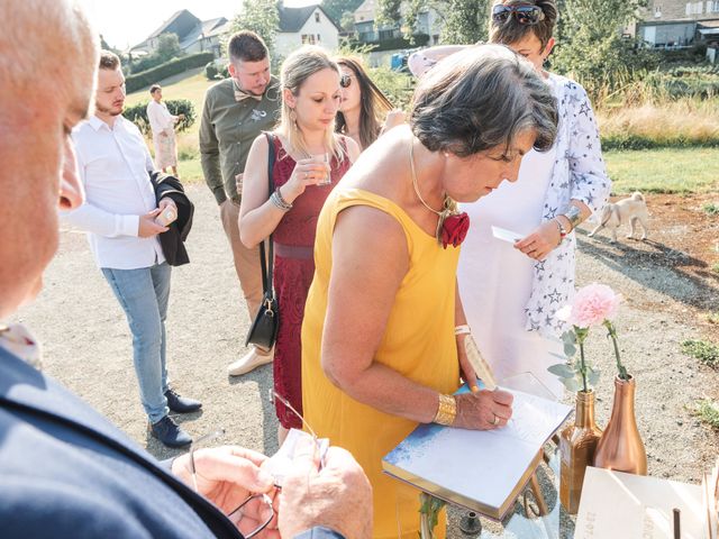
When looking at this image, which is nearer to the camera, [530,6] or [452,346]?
[452,346]

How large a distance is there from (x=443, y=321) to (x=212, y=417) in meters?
2.58

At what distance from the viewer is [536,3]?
2.47 m

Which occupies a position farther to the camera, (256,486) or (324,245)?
(324,245)

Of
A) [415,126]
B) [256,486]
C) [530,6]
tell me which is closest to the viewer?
[256,486]

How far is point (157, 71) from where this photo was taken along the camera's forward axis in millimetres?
51500

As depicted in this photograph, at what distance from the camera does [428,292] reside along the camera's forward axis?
1.57m

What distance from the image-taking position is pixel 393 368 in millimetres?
1632

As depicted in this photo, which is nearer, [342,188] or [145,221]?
[342,188]

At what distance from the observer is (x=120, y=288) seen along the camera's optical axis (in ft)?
9.89

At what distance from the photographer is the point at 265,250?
2.89m

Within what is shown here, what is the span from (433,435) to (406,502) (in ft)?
1.24

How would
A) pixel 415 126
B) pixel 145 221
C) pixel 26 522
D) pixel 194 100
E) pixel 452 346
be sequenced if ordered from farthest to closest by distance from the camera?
1. pixel 194 100
2. pixel 145 221
3. pixel 452 346
4. pixel 415 126
5. pixel 26 522

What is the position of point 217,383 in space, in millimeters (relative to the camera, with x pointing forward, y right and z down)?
(4219, -1058, 849)

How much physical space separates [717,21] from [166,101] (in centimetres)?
4406

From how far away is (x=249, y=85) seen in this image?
412cm

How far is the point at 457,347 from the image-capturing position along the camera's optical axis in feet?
6.13

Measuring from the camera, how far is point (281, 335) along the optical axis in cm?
269

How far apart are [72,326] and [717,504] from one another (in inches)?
214

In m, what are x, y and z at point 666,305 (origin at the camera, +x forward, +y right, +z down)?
(4.96, 2.69, 0.32)

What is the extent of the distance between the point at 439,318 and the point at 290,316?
1168 millimetres

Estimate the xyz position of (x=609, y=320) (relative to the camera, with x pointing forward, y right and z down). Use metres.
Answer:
(1.56, 0.69, 0.14)

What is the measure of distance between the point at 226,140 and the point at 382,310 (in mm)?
3209
